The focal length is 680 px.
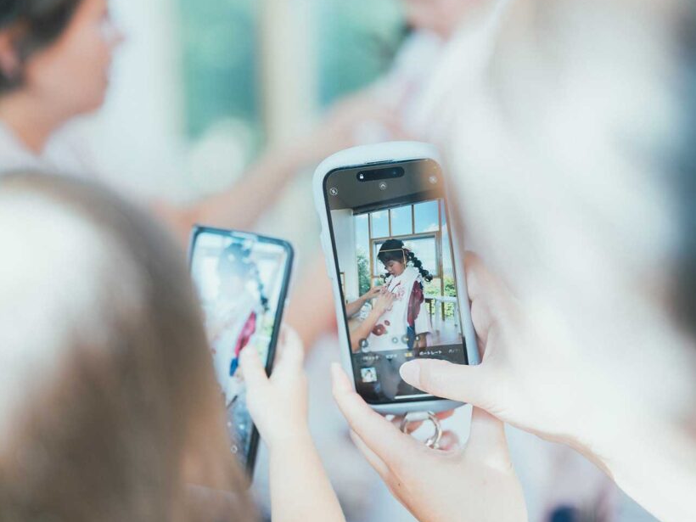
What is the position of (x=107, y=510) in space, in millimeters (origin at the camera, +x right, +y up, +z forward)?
(-117, -122, 332)

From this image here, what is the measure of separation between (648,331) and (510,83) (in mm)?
176

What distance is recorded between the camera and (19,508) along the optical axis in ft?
1.04

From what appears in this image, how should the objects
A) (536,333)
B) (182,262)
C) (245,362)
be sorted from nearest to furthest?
(182,262)
(536,333)
(245,362)

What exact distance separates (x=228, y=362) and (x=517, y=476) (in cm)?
22

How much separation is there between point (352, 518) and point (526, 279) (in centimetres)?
25

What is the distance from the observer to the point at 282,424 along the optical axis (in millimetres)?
498

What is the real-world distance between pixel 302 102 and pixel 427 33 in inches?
4.5

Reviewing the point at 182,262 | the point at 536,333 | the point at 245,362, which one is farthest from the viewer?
the point at 245,362

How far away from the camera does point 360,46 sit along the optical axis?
1.74 ft

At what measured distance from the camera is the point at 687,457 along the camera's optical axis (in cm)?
40

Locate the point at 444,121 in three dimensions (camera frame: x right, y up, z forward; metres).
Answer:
(0.07, 0.10, 0.49)

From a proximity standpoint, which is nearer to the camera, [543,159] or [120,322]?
[120,322]

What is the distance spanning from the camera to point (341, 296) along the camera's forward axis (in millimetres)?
465

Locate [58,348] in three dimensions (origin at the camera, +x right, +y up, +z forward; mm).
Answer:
(-132, -40, 307)

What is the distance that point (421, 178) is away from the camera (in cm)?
45

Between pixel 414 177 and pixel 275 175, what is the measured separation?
0.52 feet

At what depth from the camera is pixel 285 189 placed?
0.56m

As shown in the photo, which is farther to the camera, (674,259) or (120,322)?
(674,259)

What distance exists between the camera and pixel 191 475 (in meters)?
0.36

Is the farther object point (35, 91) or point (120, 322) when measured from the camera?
point (35, 91)

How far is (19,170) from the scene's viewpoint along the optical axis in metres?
0.35

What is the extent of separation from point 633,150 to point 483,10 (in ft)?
0.58
